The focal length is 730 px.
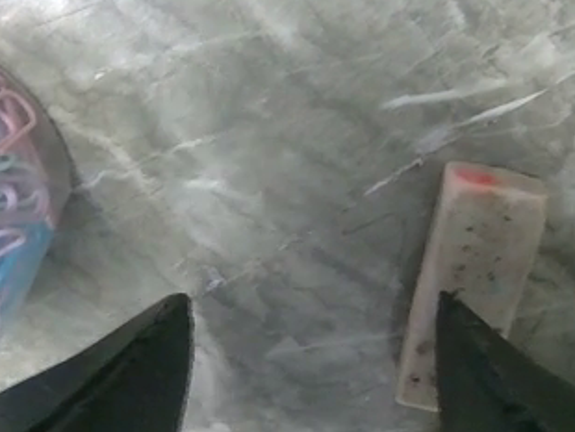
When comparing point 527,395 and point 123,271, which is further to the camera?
point 123,271

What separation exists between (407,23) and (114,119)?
5.9 centimetres

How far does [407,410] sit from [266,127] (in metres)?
0.078

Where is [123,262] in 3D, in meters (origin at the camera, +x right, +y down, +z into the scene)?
(-0.035, 0.010, 0.158)

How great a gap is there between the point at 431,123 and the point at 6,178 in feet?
0.255

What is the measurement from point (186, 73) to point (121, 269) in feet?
0.150

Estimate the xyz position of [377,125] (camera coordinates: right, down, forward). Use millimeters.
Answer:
(18, -18, 143)

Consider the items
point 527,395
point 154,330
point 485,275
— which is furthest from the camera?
point 485,275

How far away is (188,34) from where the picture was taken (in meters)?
0.137

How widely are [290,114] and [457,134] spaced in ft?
0.109

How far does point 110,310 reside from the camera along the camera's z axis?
0.163 metres

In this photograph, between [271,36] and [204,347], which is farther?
[204,347]

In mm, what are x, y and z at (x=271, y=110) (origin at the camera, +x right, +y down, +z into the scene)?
(-3, -20, 143)

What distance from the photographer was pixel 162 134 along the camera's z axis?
145 millimetres

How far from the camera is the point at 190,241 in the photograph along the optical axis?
0.155 meters

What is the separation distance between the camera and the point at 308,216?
5.99 inches

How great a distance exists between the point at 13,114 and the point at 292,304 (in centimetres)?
6.9

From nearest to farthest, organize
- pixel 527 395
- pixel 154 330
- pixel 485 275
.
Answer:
1. pixel 527 395
2. pixel 154 330
3. pixel 485 275

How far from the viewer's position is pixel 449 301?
0.140m

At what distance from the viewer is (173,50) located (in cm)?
13.8

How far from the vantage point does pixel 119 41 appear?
0.138 m

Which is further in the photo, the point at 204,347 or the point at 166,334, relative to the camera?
the point at 204,347

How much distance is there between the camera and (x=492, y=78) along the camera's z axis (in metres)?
0.139
